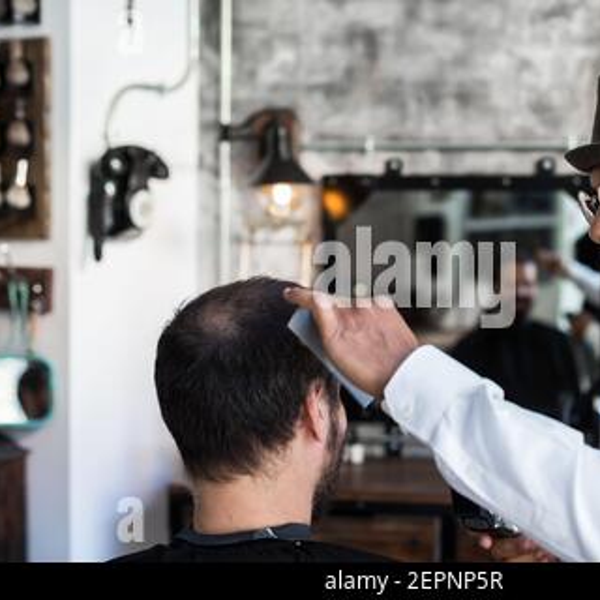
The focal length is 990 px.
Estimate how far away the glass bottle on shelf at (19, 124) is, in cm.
306.2
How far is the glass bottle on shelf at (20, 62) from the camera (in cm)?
305.7
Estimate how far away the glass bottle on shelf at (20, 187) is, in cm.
306.4
